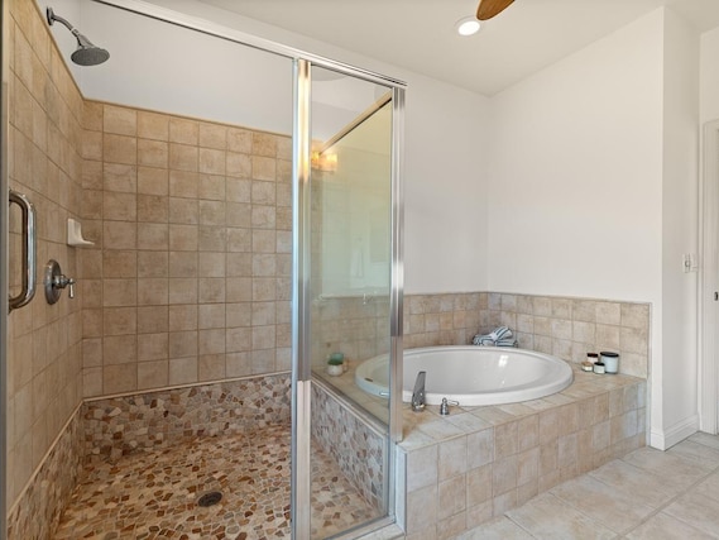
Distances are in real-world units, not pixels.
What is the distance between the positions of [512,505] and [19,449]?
1.91 metres

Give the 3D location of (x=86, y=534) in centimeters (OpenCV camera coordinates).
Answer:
(-111, 108, 139)

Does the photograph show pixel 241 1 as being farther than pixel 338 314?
Yes

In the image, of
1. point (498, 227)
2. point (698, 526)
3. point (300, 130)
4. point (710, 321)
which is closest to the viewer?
point (300, 130)

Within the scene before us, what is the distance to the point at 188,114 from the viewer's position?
212 cm

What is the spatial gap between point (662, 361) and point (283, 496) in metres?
2.26

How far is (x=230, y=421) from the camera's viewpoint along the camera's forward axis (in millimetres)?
2235

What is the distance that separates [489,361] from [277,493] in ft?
5.50

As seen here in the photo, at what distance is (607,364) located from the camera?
87.1 inches

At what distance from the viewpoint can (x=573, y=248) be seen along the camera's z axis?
252 centimetres

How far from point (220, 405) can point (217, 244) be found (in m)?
1.04

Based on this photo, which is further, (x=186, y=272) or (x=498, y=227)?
(x=498, y=227)

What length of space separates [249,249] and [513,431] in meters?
1.83

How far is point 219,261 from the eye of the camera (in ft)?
7.31

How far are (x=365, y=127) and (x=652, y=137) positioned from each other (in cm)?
181

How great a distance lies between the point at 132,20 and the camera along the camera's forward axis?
6.32ft

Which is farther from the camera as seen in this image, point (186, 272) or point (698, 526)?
point (186, 272)

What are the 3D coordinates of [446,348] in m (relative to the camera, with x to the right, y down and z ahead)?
(0.64, 0.58, 2.58)

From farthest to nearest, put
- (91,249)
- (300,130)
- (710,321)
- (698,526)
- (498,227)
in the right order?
1. (498,227)
2. (710,321)
3. (91,249)
4. (698,526)
5. (300,130)

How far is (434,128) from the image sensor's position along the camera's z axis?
2814 millimetres

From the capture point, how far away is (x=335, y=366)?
155 cm

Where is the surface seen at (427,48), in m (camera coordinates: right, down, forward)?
(0.48, -1.55, 2.44)

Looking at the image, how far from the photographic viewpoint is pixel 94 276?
74.4 inches
